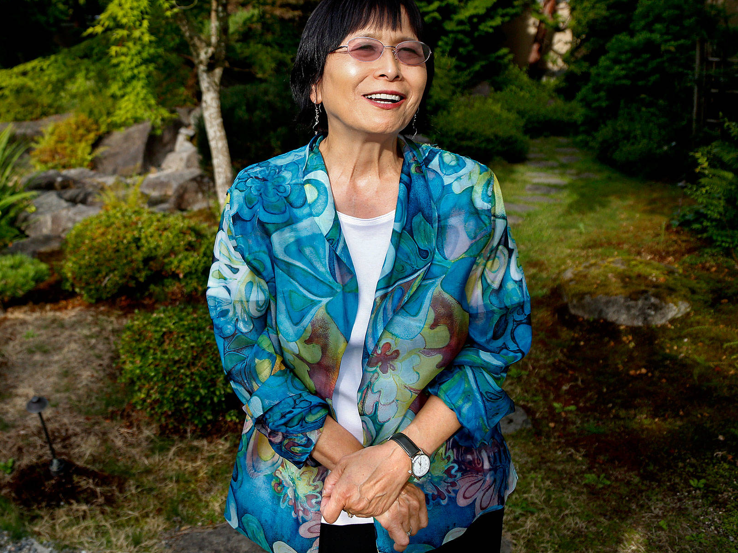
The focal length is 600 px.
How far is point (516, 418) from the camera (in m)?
3.404
